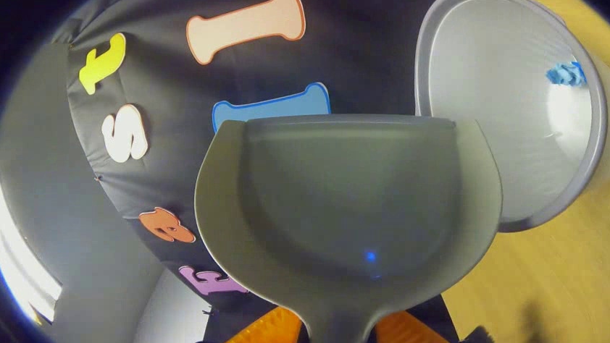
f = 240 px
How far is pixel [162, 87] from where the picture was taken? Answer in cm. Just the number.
54.7

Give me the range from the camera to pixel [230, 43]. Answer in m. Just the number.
0.494

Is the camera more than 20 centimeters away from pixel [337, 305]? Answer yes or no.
no

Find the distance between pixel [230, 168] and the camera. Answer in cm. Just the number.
19.0

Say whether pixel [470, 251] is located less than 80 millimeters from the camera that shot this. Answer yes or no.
no

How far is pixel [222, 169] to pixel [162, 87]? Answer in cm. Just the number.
58.4

